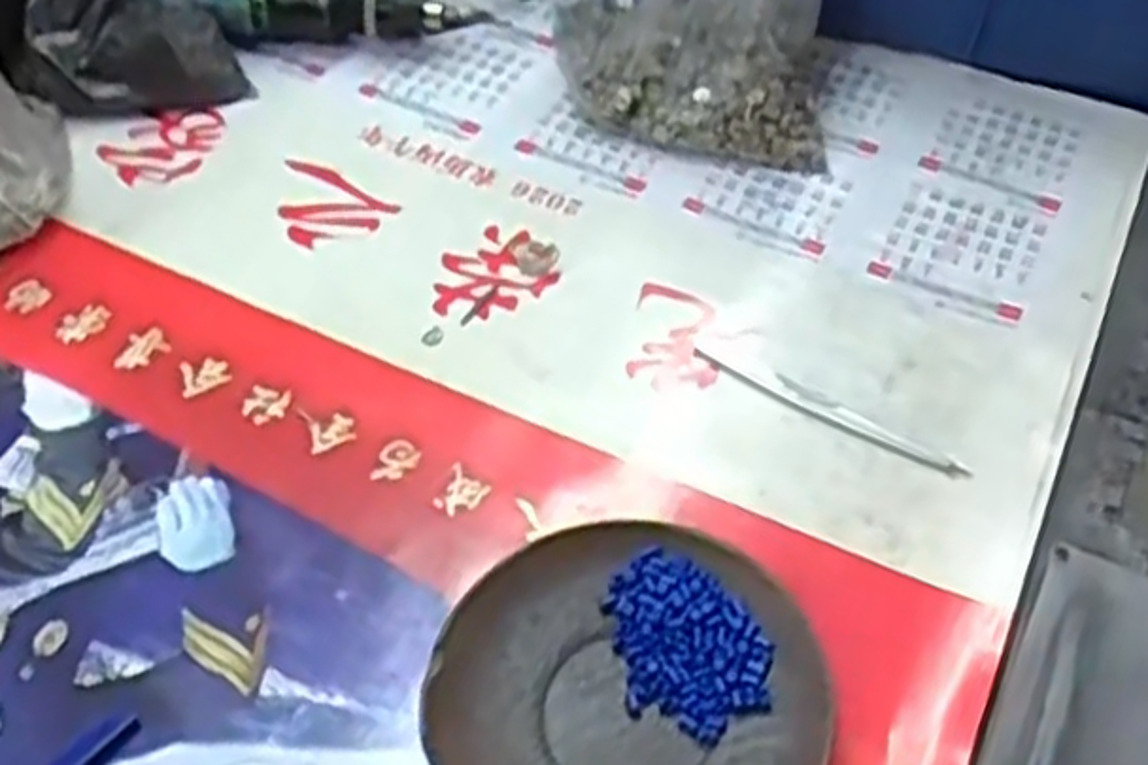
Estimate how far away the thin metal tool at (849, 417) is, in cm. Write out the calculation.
Edge pixels: (697, 348), (963, 477)
Actual span parallel to the image plane ~ 10.7 cm
Span in pixels = sqrt((963 - 697)**2 + (477 - 348)**2) = 296 px
Focal length ~ 1230 px
Distance = focal length * actual span / span in pixels = 1230 * 10.7 / 296 = 44.5 cm
